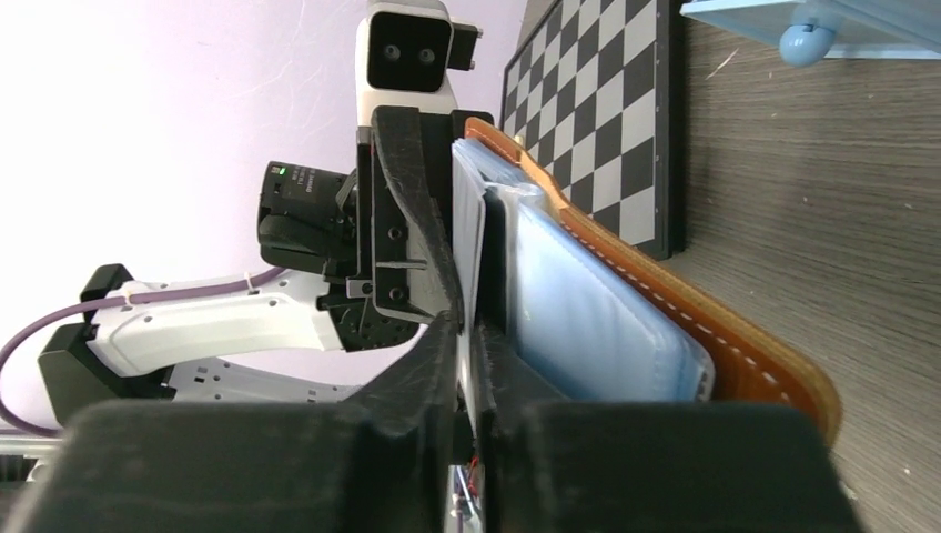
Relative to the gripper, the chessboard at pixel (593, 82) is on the right.
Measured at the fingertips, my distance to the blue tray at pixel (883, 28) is 0.183 m.
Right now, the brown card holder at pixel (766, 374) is 0.087 m from the gripper tips.
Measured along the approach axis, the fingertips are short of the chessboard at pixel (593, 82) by 0.298 m.
